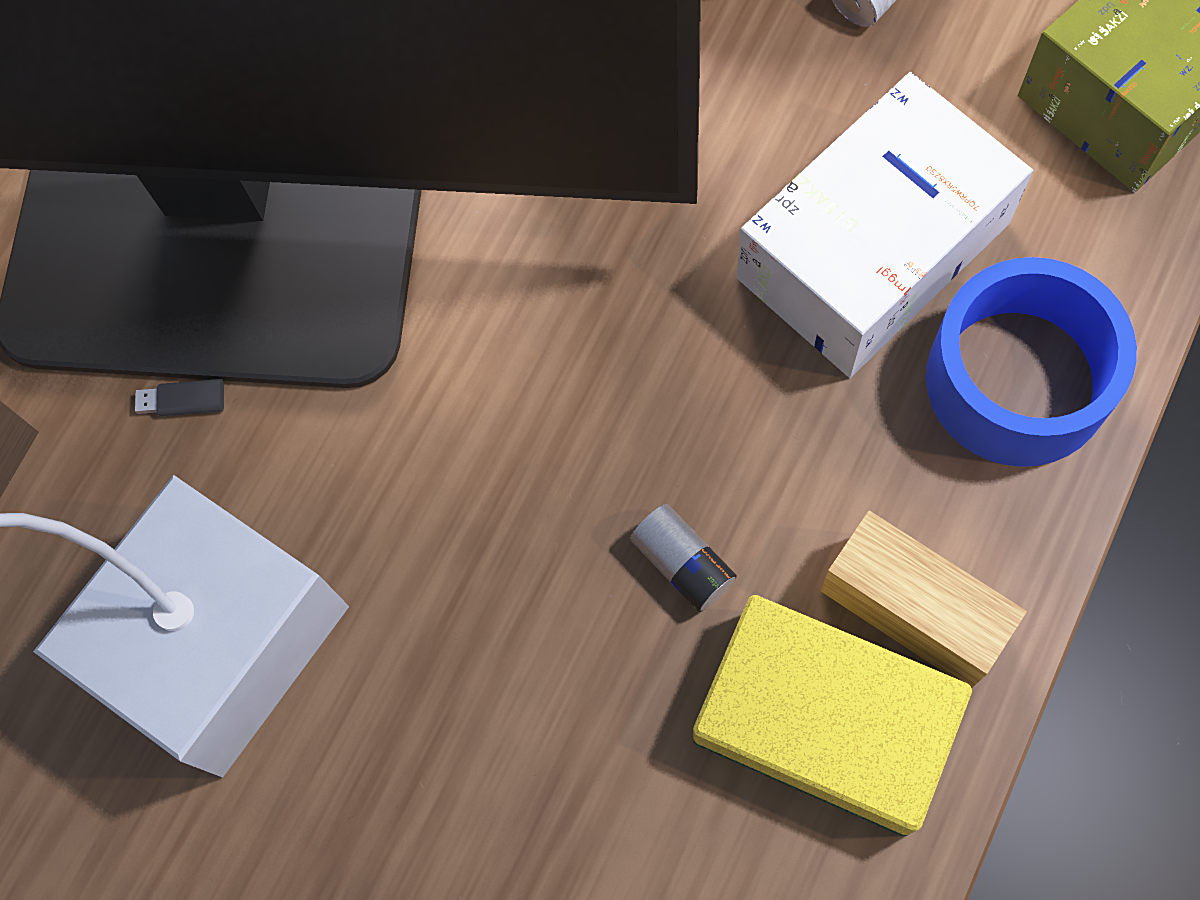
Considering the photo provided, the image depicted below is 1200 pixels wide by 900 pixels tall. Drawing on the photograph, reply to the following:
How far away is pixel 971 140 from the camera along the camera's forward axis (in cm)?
75.2

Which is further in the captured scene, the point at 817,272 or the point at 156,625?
the point at 817,272

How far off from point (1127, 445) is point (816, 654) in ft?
0.665

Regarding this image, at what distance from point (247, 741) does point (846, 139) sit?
42.1 cm

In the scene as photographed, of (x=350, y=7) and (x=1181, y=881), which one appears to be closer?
(x=350, y=7)

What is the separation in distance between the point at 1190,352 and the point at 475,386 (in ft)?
3.955

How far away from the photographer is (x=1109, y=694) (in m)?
1.612

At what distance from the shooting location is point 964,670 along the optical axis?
0.702 m

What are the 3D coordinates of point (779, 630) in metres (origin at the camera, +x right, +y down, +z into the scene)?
(0.084, 0.084, 0.700)

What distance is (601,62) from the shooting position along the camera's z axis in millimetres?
622

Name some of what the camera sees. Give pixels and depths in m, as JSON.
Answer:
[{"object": "plug", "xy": [181, 398], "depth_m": 0.786}, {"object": "block", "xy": [922, 600], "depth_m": 0.696}]

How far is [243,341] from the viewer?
79.2cm

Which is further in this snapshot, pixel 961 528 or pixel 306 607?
pixel 961 528

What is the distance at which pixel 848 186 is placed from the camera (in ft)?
2.451

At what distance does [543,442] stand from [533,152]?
0.510 feet

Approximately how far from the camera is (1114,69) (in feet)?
2.486

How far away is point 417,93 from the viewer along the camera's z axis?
0.658 m

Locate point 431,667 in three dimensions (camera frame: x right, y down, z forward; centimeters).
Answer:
(-8.3, 10.8, 74.2)
